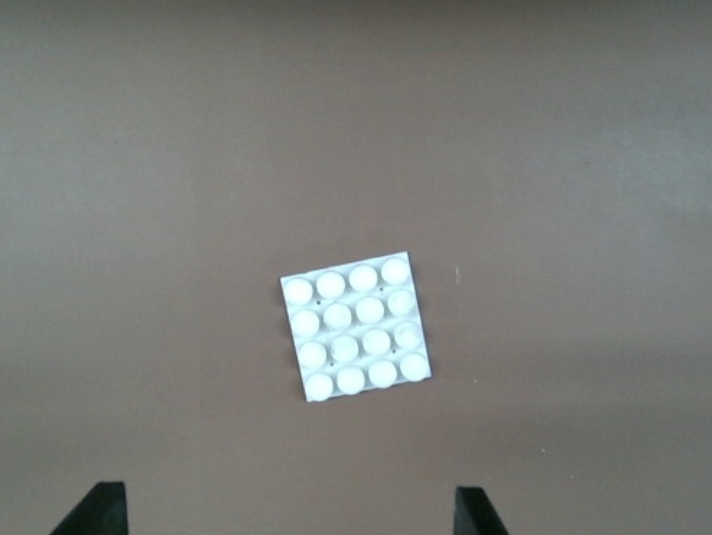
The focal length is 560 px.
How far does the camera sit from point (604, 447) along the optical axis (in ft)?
1.867

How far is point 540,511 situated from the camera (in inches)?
22.44

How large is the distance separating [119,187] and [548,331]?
44.8 cm

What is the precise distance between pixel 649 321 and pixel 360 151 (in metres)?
0.334

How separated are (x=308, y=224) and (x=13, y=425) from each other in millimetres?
367

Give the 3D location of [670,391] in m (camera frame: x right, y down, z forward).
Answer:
(0.318, 0.125, 0.569)

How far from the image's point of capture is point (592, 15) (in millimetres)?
550

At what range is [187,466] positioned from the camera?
557 mm

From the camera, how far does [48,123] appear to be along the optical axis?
53.8 centimetres

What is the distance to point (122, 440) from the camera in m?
0.554

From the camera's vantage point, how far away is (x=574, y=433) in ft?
1.863

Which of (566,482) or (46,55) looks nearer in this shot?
(46,55)

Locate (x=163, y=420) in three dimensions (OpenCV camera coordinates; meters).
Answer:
(-0.196, 0.156, 0.555)

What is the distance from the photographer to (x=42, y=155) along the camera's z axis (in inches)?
21.22

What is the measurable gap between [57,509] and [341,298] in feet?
1.215

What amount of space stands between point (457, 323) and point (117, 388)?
0.349 metres

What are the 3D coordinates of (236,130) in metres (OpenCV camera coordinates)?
(-0.117, -0.132, 0.544)

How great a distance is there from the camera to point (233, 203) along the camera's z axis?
0.547 metres

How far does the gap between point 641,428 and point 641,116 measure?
1.018ft
